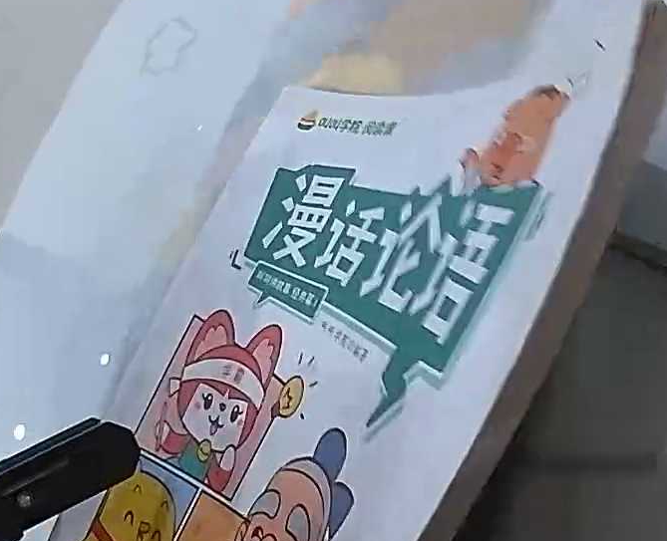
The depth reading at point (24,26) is 48 in.
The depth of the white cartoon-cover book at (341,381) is 4 in.
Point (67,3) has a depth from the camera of 50 in.
